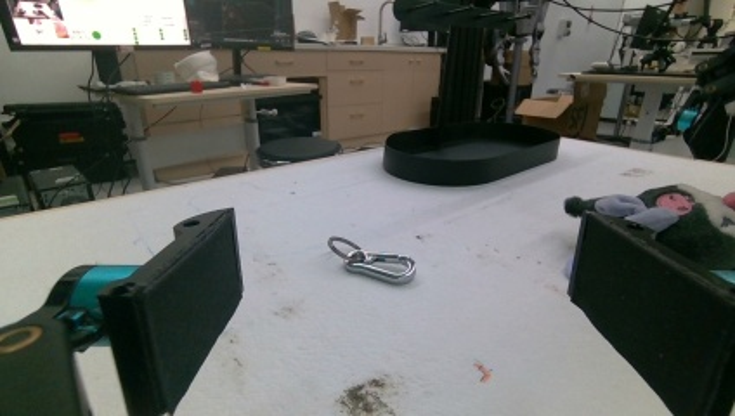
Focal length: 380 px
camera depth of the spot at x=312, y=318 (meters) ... 0.209
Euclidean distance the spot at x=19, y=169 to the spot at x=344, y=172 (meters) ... 2.293
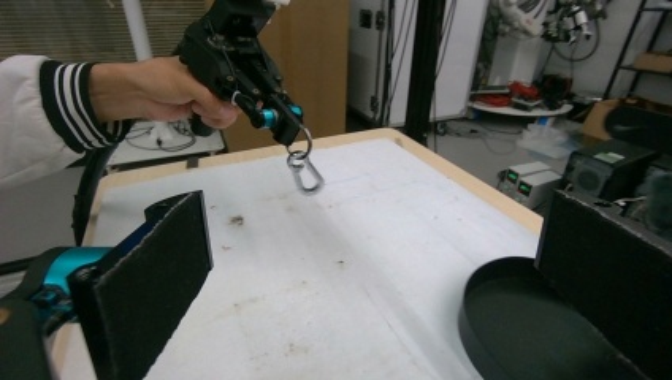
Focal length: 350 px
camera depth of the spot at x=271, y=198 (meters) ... 0.502
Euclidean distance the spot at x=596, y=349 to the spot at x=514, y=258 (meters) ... 0.095
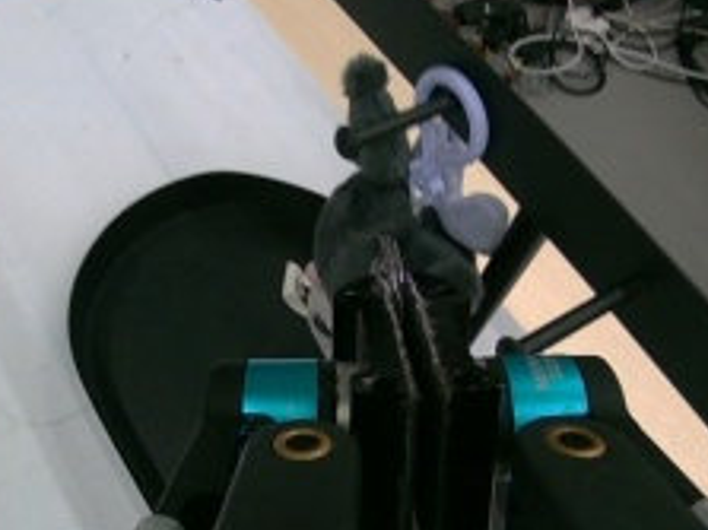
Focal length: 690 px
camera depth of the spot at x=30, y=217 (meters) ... 0.357
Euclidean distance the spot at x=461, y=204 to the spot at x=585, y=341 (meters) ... 0.196
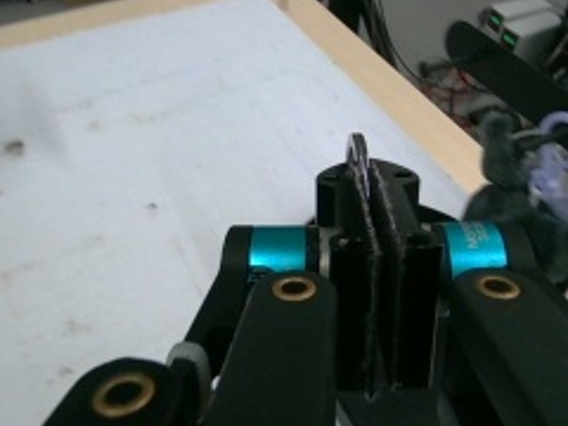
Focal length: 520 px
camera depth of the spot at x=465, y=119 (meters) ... 1.476
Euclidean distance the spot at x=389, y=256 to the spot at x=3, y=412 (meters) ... 0.333
